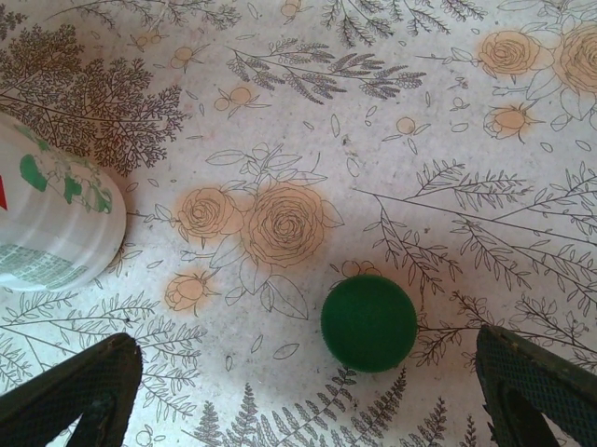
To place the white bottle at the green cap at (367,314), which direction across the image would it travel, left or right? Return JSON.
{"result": "right"}
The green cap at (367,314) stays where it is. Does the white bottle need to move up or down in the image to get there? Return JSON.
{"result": "down"}
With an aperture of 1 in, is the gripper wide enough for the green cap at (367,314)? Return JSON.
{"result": false}
